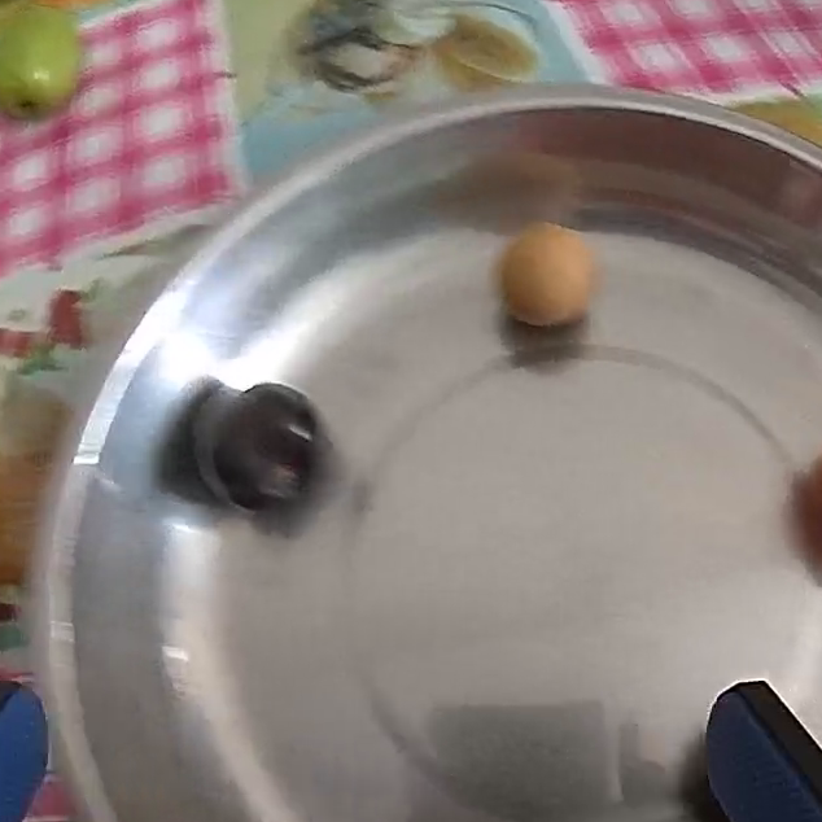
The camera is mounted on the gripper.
Which way the dark plum moves to reach the small brown fruit at x=547, y=272, left or right in the image: right.
The answer for where the dark plum is vertically in the image relative to the small brown fruit at x=547, y=272 is down.
Compared with the bowl at x=571, y=610, the dark plum sits to the left in the photo.
